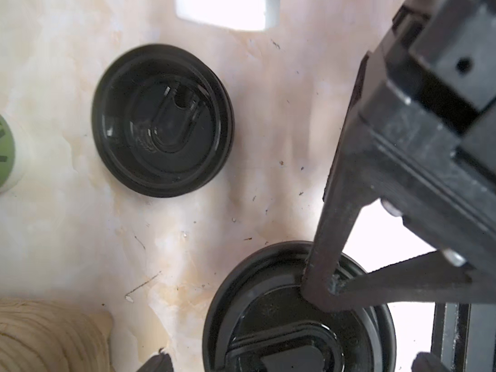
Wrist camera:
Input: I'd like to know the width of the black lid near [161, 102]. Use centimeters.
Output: About 9.1 cm
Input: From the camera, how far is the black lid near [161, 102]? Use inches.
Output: About 8.4 in
